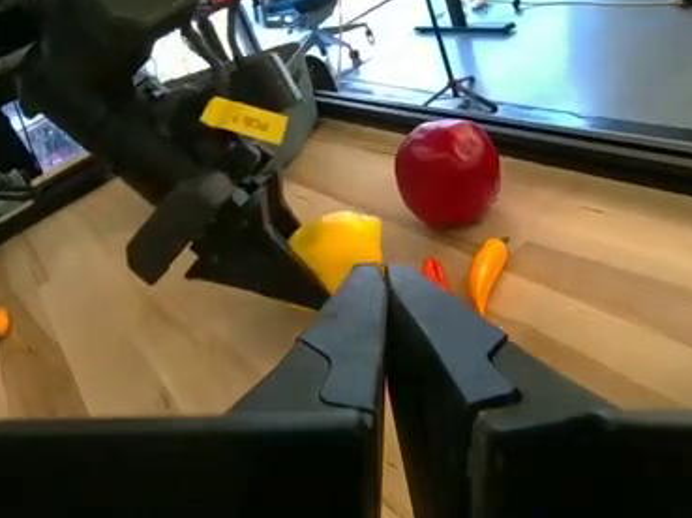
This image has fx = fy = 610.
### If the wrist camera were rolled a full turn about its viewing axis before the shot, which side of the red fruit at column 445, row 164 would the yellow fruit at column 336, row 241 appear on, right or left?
left

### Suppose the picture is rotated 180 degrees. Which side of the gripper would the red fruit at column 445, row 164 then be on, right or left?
left

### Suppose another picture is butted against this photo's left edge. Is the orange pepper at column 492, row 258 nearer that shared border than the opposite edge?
no

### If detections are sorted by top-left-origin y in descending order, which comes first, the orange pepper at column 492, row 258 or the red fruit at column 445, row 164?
the orange pepper

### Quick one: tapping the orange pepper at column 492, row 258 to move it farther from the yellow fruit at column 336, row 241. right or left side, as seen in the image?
left

